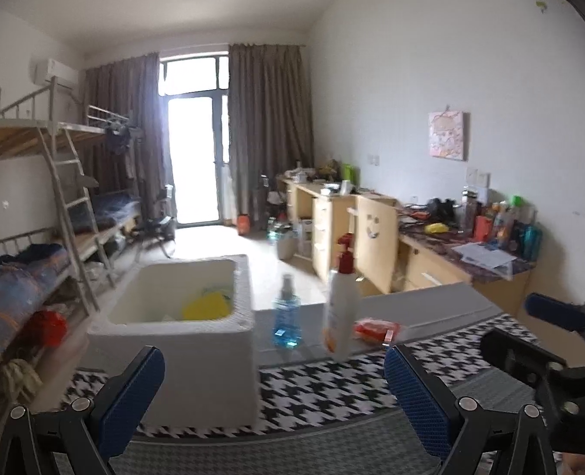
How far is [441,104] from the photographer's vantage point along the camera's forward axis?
125.5cm

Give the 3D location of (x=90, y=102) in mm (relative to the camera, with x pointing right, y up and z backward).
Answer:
(-2672, 1977, -2497)

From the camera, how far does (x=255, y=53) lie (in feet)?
9.695

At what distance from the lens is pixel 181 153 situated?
10.718 feet

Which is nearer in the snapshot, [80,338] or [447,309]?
[447,309]

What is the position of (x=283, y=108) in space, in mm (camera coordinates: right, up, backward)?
(-94, 1753, -3297)

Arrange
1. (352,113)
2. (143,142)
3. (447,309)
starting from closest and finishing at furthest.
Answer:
1. (447,309)
2. (352,113)
3. (143,142)

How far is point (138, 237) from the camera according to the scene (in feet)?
9.308

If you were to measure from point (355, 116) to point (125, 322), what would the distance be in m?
2.528

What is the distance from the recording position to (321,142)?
10.488ft

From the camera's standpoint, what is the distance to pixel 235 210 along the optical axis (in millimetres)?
3454

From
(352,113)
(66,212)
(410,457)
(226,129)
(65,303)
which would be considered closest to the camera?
(410,457)

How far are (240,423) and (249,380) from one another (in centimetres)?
8.2

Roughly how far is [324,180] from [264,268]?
3.477 ft

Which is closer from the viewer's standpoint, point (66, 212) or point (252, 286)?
point (66, 212)

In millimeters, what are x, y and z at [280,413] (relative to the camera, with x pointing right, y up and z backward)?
(-11, -214, -273)

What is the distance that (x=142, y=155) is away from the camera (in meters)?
2.906

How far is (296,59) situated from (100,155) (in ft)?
9.673

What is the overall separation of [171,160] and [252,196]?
121.6 cm

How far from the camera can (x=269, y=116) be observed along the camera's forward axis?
326.6cm

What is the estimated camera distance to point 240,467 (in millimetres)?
195

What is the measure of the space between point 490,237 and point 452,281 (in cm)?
45.7

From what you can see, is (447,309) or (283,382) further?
(447,309)
